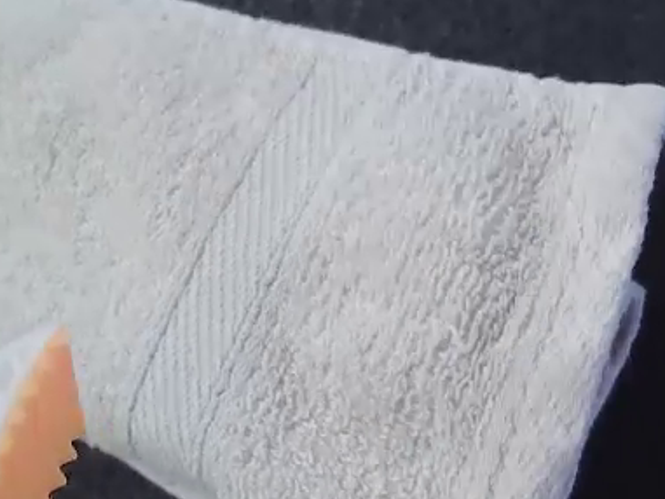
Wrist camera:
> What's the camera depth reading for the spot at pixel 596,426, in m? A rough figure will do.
0.18 meters
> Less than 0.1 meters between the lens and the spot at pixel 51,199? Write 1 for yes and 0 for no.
0
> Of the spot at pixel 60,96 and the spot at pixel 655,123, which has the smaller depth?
the spot at pixel 655,123
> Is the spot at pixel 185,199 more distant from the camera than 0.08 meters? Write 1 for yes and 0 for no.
1
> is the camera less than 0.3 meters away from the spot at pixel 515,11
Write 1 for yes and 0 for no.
1
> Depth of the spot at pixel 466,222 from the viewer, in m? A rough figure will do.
0.18 meters
